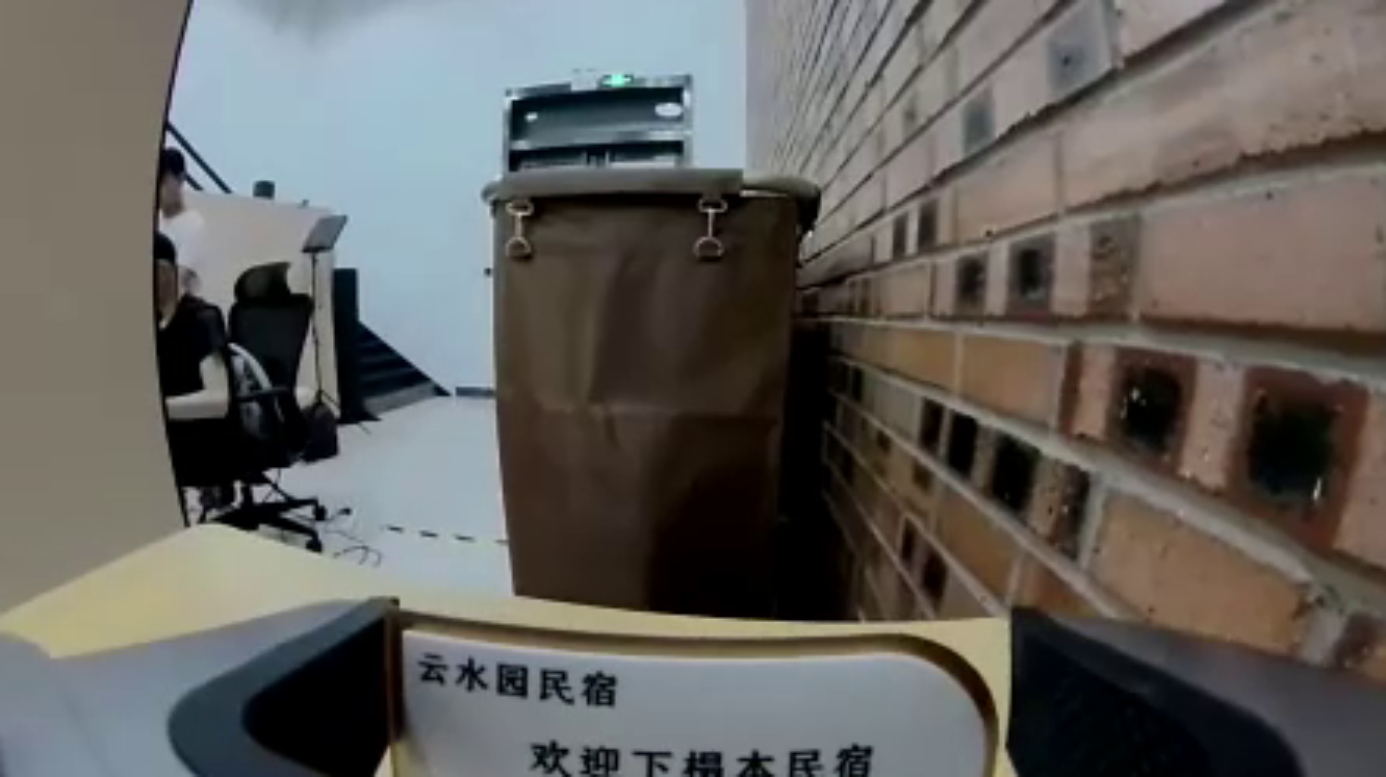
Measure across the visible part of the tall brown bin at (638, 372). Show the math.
Actual size ≈ 33.7 cm
Opposite edges: (495, 370), (781, 399)
Size in the image = √((781 − 495)² + (399 − 370)²) = 287 px
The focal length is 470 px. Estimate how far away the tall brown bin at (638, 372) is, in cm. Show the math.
Distance from the camera = focal length × actual size ÷ size in the image = 470 × 33.7 ÷ 287 = 55.2 cm
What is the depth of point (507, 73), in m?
3.859
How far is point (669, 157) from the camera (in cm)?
403.3
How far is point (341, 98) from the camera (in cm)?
387.4
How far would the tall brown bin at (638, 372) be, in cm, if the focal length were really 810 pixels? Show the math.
Distance from the camera = focal length × actual size ÷ size in the image = 810 × 33.7 ÷ 287 = 95.1 cm
